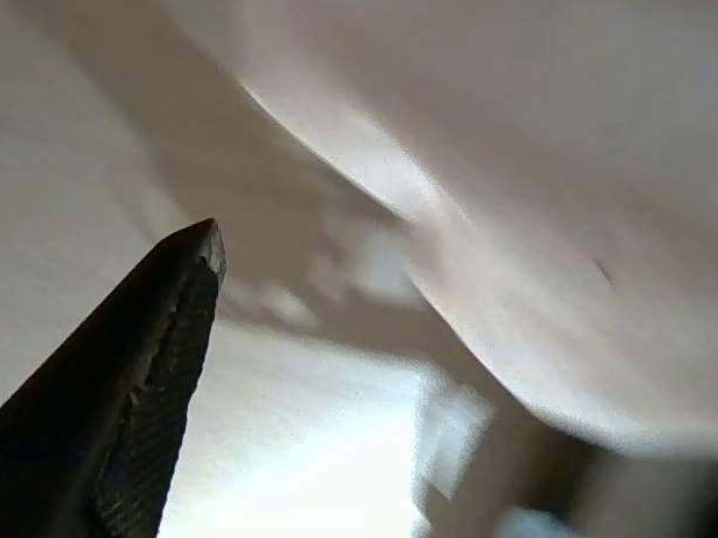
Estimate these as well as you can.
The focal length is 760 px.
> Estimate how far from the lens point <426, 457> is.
Approx. 86.8 centimetres
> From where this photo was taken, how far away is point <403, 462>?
Approx. 87.0 centimetres
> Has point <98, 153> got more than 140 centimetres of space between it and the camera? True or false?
False
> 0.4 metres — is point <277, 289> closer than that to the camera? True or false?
False
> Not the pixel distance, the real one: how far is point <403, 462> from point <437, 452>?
Approx. 4.2 centimetres
